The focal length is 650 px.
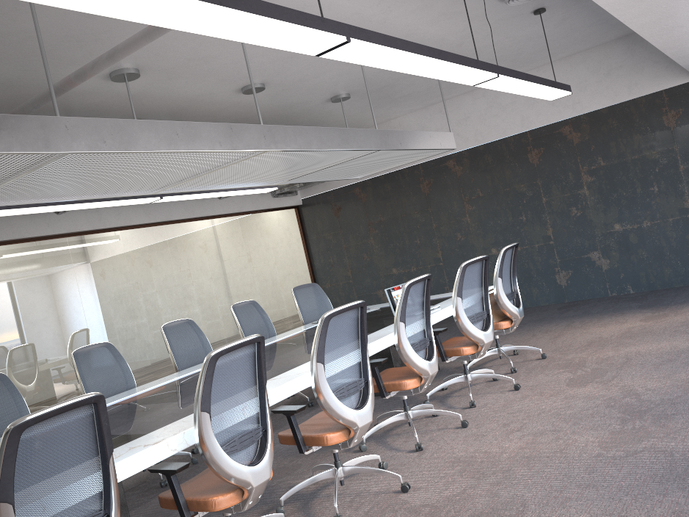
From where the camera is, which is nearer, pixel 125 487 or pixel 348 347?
pixel 348 347

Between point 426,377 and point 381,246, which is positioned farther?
point 381,246

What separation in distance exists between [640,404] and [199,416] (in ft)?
9.97

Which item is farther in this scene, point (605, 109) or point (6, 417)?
point (605, 109)

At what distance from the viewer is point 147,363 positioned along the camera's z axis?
8.72 m

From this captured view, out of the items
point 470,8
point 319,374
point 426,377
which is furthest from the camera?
point 470,8

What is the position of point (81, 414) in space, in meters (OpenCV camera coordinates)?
(-1.01, 0.60, 2.49)

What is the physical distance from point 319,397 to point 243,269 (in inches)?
278

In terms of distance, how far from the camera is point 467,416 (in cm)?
505

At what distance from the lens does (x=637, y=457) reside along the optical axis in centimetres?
359

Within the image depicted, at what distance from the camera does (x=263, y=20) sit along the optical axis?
2.64 m

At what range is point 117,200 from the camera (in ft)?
21.5

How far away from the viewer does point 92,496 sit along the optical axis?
257 centimetres

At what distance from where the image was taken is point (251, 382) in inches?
132

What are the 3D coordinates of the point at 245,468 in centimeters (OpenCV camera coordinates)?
(-47, 100, 311)

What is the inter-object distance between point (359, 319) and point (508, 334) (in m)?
4.55

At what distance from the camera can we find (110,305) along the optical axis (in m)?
8.42

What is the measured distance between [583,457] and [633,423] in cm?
57

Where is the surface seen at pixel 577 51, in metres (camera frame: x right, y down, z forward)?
(3.14, -2.78, 8.80)

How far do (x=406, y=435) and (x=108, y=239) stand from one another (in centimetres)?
538

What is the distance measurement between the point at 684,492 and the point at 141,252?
24.4 feet

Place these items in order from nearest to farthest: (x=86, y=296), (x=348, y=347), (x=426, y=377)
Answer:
(x=348, y=347)
(x=426, y=377)
(x=86, y=296)

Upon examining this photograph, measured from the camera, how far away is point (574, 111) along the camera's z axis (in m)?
9.03
